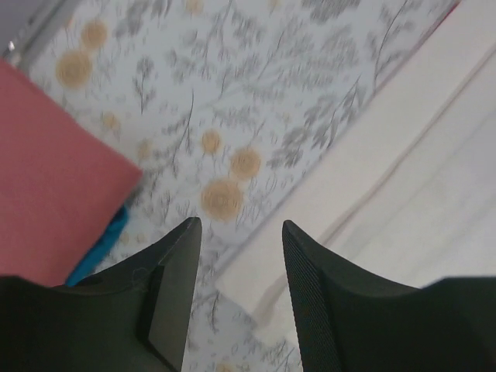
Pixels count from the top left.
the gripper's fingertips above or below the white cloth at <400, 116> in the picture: below
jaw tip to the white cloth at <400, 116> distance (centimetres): 19.9
